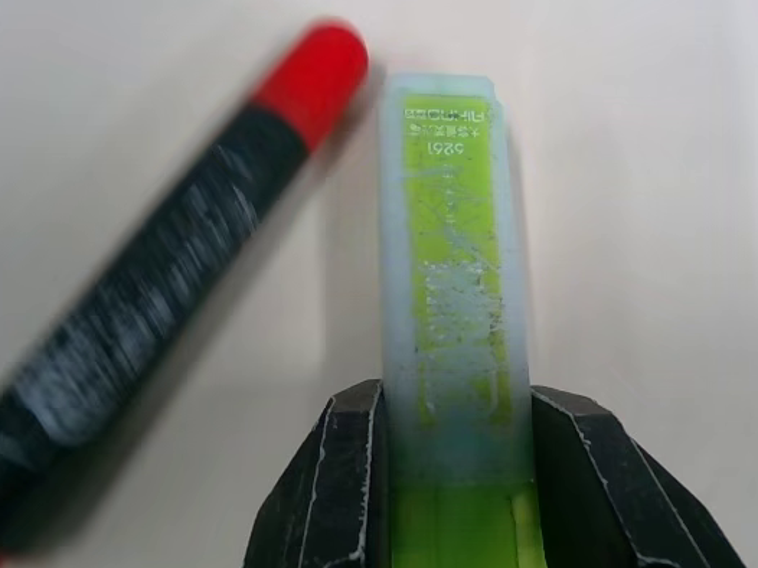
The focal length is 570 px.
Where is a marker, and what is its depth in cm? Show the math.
Location: (74, 385)
Edge pixels: (109, 267), (184, 326)
Size in pixels = sqrt((184 - 109)^2 + (326 - 267)^2) = 95 px
Physical size: about 1.5 cm
Distance = focal length * physical size / size in pixels = 570 * 1.5 / 95 = 9.0 cm
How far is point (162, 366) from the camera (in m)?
0.10
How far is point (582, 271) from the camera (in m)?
0.12
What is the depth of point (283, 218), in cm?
11.9
